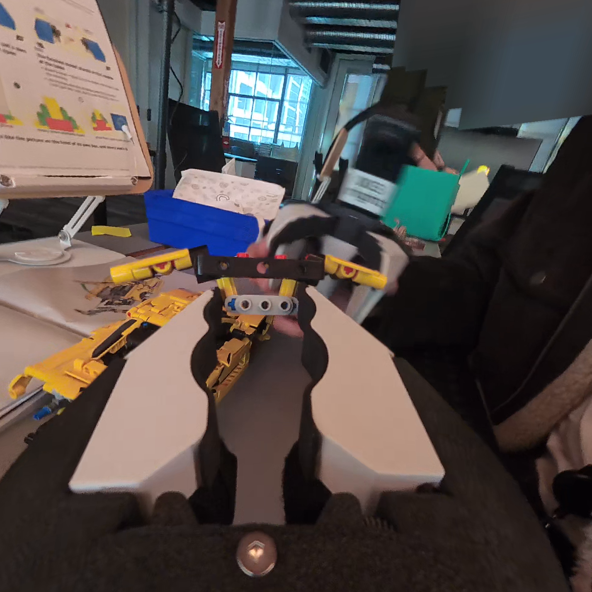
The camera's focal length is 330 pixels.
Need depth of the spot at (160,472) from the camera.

around 60 millimeters

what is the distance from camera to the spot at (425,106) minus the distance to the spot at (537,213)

around -140 millimeters

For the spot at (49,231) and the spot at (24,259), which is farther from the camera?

the spot at (49,231)

